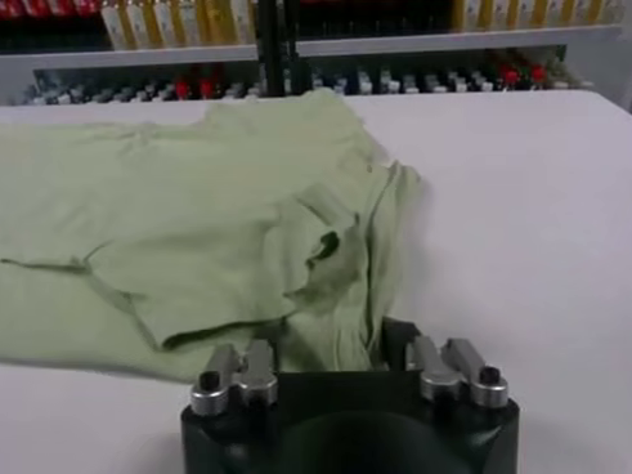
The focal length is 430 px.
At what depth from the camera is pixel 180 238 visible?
0.300 meters

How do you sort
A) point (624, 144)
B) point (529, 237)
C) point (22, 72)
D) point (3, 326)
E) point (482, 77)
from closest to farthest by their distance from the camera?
point (3, 326)
point (529, 237)
point (624, 144)
point (482, 77)
point (22, 72)

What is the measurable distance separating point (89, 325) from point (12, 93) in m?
1.588

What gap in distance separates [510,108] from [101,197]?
1.475 feet

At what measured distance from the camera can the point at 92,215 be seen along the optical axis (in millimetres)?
353

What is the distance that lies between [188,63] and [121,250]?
1.289m

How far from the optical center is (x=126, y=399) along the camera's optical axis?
0.691 ft

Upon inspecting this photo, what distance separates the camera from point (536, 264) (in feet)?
0.898

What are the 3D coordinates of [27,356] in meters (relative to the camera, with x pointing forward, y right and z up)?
(0.235, -0.158, -0.065)

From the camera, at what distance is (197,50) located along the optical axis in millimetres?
1195

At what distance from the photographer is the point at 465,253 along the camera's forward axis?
28.8cm

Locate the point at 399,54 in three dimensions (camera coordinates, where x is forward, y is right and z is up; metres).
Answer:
(1.372, 0.270, 0.586)

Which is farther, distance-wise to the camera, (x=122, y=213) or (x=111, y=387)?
(x=122, y=213)

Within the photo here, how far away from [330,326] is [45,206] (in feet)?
0.931

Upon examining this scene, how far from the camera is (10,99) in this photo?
142.0 centimetres

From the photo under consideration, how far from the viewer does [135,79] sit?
148.8 centimetres

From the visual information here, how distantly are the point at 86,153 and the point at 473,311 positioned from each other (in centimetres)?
42.0

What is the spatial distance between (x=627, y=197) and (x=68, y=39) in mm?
1422

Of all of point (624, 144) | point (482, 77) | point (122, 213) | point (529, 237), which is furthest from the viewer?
point (482, 77)

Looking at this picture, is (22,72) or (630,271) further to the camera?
(22,72)

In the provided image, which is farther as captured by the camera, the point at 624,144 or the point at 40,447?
the point at 624,144

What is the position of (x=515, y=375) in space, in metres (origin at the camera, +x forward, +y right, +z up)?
(0.208, 0.099, -0.069)

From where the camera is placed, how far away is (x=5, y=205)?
377 millimetres
